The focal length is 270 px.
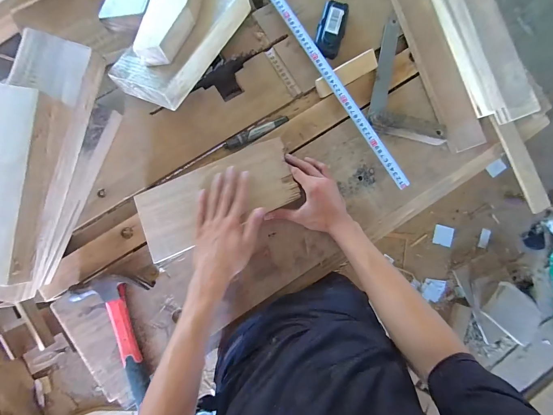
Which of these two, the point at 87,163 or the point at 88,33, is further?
the point at 88,33

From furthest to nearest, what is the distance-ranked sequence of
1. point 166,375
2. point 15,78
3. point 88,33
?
point 88,33 > point 15,78 > point 166,375

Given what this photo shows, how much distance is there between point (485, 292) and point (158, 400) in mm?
1580

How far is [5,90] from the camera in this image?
0.38m

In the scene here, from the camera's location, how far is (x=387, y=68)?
20.25 inches

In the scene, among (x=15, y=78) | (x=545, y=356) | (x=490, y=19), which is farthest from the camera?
(x=545, y=356)

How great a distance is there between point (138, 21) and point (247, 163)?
29.7cm

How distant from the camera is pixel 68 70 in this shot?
1.422 ft

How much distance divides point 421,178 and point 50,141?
0.64 meters

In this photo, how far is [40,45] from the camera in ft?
1.41

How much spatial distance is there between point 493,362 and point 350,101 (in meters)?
1.68

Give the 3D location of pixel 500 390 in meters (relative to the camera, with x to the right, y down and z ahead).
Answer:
(0.238, 0.195, 0.282)

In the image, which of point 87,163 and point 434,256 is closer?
point 87,163

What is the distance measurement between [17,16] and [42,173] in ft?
1.32

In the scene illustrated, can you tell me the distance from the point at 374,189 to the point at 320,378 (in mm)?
343

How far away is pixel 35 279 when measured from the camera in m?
0.42

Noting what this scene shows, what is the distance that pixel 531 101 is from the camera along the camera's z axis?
1.524 feet

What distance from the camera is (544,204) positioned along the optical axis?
531 millimetres

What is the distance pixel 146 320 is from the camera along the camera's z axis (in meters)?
0.48

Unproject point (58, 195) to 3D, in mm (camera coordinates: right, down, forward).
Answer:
(-355, -19, 430)

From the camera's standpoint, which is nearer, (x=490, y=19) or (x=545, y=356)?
(x=490, y=19)

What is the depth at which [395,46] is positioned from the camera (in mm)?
531

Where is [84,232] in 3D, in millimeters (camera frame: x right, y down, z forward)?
(-350, 45, 483)
